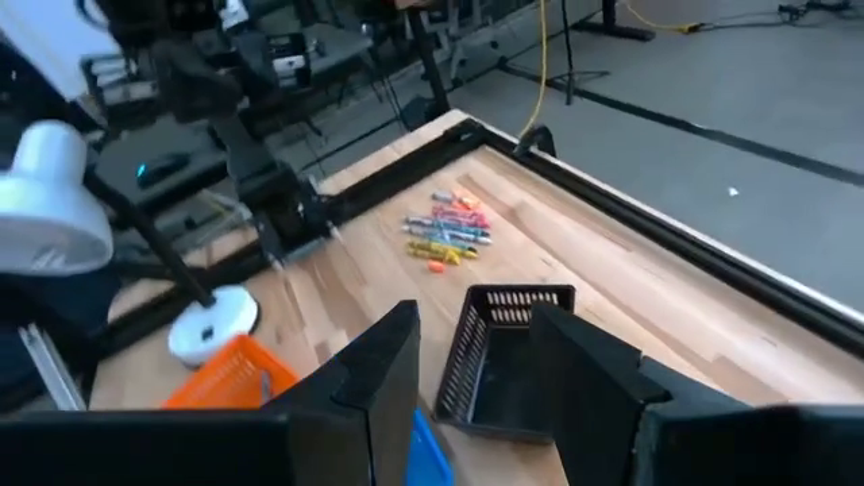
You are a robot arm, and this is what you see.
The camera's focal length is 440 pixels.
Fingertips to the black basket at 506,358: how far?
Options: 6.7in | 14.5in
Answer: 14.5in
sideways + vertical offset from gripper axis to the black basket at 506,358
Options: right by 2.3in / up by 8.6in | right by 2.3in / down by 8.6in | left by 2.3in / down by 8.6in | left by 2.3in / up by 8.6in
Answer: right by 2.3in / down by 8.6in
